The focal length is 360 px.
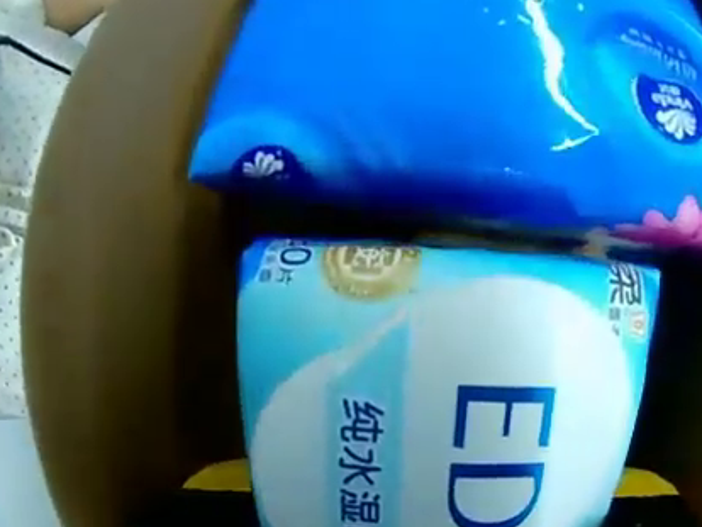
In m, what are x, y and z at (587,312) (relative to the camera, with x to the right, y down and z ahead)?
(0.044, 0.008, 0.056)

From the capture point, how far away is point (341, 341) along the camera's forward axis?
6.6cm

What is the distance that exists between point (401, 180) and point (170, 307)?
2.66 inches

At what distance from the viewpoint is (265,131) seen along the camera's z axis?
6.9 centimetres

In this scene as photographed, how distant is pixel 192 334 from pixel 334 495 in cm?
6.2

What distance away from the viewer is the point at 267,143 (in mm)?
69

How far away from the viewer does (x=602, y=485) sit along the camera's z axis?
0.05m

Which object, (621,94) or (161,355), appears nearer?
(621,94)

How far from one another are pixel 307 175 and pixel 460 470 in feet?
0.21

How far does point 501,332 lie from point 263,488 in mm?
57

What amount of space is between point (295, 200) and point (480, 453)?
0.06 metres

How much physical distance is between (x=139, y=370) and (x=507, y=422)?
85 mm

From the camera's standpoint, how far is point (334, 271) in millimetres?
72

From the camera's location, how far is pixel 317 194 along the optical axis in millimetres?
74

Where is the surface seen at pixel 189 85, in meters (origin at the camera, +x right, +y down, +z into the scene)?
(-0.046, -0.049, 0.082)

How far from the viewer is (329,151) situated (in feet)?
0.22

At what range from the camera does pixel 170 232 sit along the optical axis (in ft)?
0.28

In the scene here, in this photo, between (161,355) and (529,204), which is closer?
(529,204)

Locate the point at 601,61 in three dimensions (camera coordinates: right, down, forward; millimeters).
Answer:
(48, -44, 51)

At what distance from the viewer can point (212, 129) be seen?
0.241 ft

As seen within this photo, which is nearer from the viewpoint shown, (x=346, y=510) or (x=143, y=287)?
(x=346, y=510)
